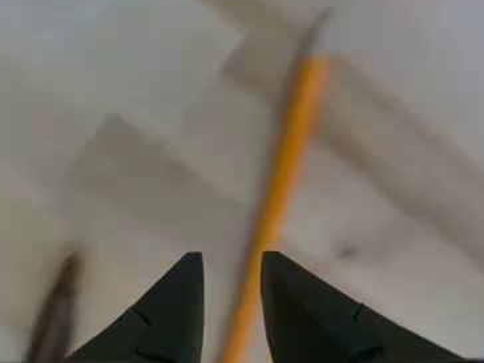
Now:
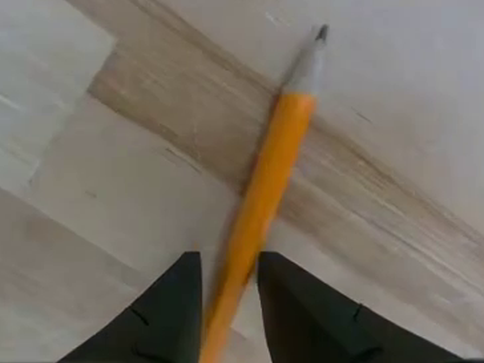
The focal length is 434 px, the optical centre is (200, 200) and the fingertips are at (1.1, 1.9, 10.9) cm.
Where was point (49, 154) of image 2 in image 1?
[187, 116]
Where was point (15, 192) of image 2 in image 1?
[159, 143]
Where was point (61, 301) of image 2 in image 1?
[178, 230]
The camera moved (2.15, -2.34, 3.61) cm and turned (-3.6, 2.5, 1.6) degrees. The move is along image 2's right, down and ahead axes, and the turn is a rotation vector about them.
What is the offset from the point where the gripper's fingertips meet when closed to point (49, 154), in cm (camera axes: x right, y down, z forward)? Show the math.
Same point in image 1: (187, 116)
Lens distortion: small
With the camera's turn undone = (187, 116) rotated by (3.6, -2.5, -1.6) degrees = (165, 88)
Shift in x = 165 - 49 = 116 px
Pixels from centre = 165 - 200 = -35 px
Depth = (focal length · move right - pixels from centre · move ahead) / shift = (434 · 2.15 - (-35) · 3.61) / 116 = (933.1 - (-126.35)) / 116 = 1059.45 / 116 = 9.1 cm
Right of the camera = (x - centre x) · depth / focal length = (49 - 200) · 9.1 / 434 = -3.2 cm
Down from the camera = (y - centre y) · depth / focal length = (154 - 200) · 9.1 / 434 = -1.0 cm
From the fingertips = (right, down, depth) - fingertips = (-3.2, -1.0, 9.1) - (1.1, 1.9, 10.9) = (-4.3, -2.9, -1.8) cm
Between the fingers? no
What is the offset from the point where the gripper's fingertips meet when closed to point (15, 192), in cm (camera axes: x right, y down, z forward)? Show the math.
Same point in image 1: (159, 143)
Lens distortion: small
With the camera's turn undone = (159, 143) rotated by (3.6, -2.5, -1.6) degrees = (137, 116)
Shift in x = 137 - 15 = 122 px
Pixels from centre = 137 - 200 = -63 px
Depth = (focal length · move right - pixels from centre · move ahead) / shift = (434 · 2.15 - (-63) · 3.61) / 122 = (933.1 - (-227.43)) / 122 = 1160.53 / 122 = 9.5 cm
Right of the camera = (x - centre x) · depth / focal length = (15 - 200) · 9.5 / 434 = -4.0 cm
Down from the camera = (y - centre y) · depth / focal length = (192 - 200) · 9.5 / 434 = -0.2 cm
From the fingertips = (right, down, depth) - fingertips = (-4.0, -0.2, 9.5) - (1.1, 1.9, 10.9) = (-5.1, -2.1, -1.4) cm
Between the fingers? no
